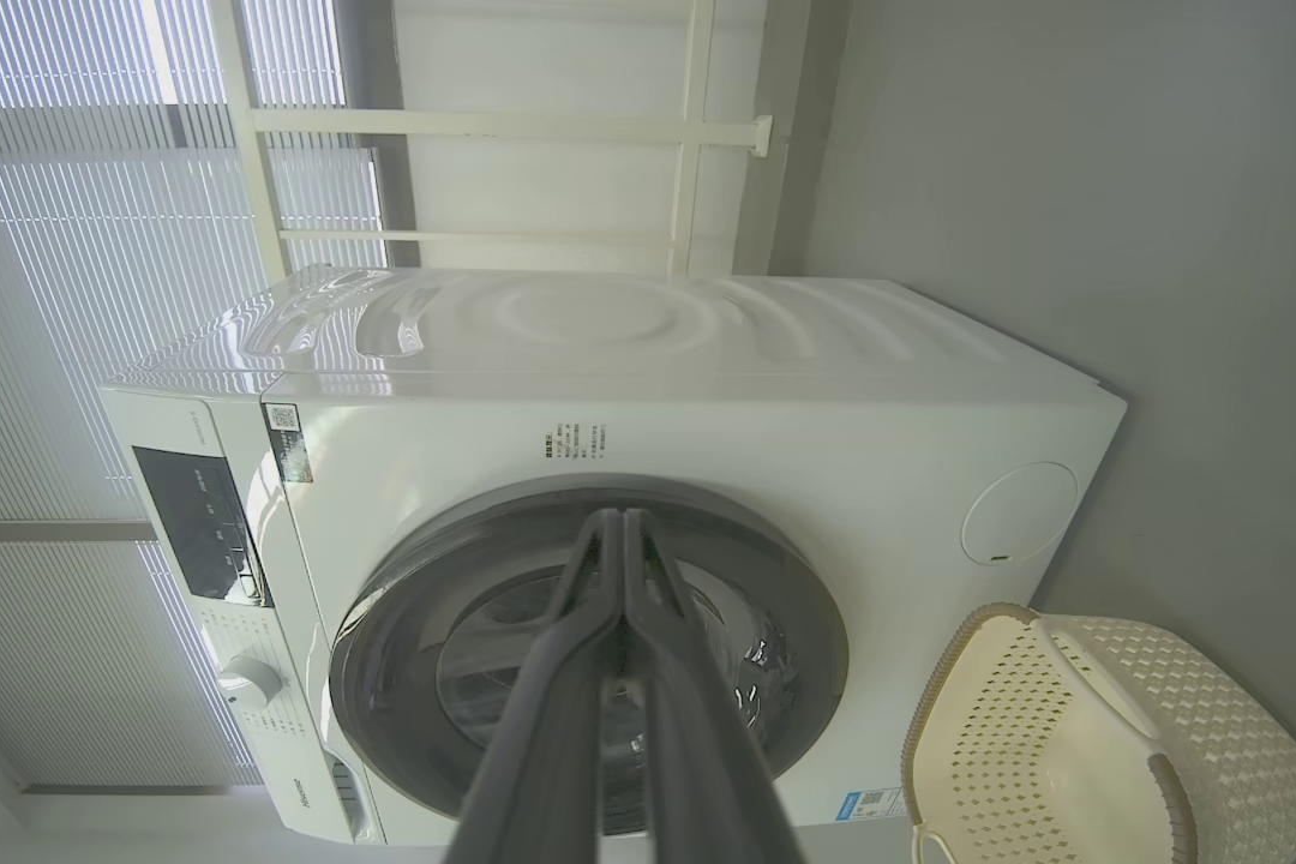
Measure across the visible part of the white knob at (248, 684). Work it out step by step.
Actual span ≈ 5.3 cm
Edge pixels: (221, 670), (272, 696)
Span in the image = √((272 − 221)² + (696 − 670)²) = 57 px
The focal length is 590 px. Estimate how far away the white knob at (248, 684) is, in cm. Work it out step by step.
Depth = focal length × actual span / span in the image = 590 × 5.3 / 57 = 54.9 cm
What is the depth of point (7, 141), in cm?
128.5
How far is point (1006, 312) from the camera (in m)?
0.652
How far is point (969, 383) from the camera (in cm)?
51.6
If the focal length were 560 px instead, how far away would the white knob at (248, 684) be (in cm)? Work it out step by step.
Depth = focal length × actual span / span in the image = 560 × 5.3 / 57 = 52.1 cm
